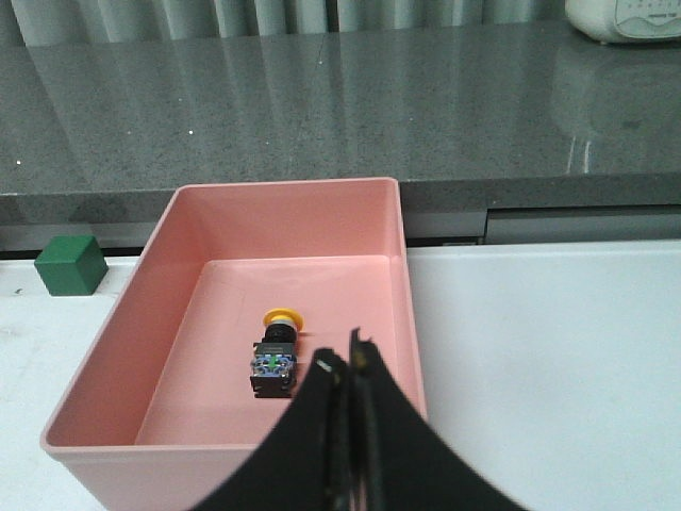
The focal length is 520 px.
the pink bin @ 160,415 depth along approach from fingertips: 0.27m
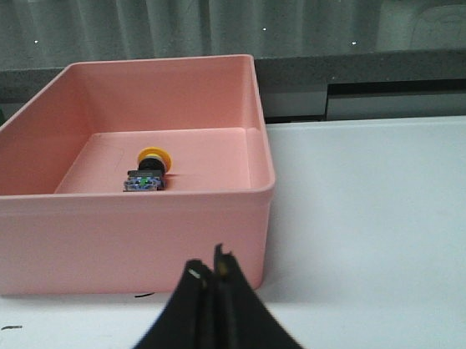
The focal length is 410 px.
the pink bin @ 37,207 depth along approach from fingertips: 0.16m
